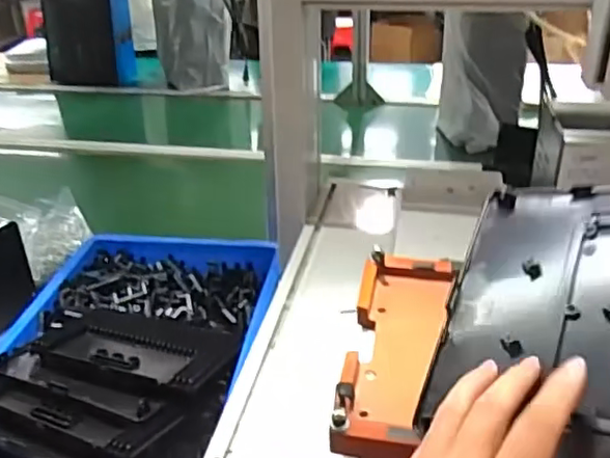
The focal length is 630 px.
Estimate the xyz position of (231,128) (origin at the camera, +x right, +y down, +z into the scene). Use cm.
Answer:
(-22.2, -30.4, 190.9)

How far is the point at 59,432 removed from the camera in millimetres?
547

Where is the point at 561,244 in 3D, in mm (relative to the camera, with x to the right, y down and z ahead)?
(162, 10, 402)

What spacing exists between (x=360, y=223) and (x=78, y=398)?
0.364 m

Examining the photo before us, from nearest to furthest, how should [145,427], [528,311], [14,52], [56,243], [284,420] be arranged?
[528,311]
[284,420]
[145,427]
[56,243]
[14,52]

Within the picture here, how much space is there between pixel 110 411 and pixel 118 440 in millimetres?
38

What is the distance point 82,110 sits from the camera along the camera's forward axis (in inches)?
75.68

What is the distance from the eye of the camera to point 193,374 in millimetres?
612

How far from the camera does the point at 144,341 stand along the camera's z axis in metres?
0.671

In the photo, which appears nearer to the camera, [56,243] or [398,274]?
[398,274]

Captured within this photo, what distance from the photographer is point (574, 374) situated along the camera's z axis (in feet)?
1.039

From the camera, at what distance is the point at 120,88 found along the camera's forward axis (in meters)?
1.898

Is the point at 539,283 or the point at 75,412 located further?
the point at 75,412

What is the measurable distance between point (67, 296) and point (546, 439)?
632 mm

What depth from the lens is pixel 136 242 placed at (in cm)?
91.9

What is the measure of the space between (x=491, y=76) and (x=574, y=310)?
40.06 inches

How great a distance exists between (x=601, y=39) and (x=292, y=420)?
0.413m

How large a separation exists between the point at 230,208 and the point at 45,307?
52.72 inches

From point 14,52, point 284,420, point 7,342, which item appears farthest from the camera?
point 14,52

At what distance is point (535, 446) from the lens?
289 mm

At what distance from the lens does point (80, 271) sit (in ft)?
2.724

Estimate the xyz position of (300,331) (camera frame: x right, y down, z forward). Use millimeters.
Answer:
(-5, 96, 586)

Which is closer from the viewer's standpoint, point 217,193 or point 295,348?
point 295,348
